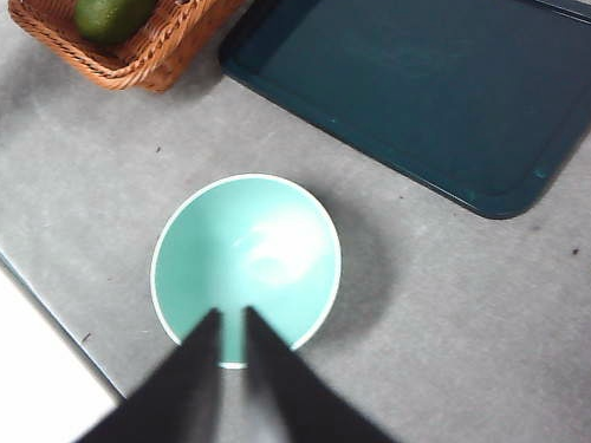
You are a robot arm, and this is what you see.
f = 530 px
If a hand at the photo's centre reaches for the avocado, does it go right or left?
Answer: Left.
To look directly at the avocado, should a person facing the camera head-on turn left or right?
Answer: Right.
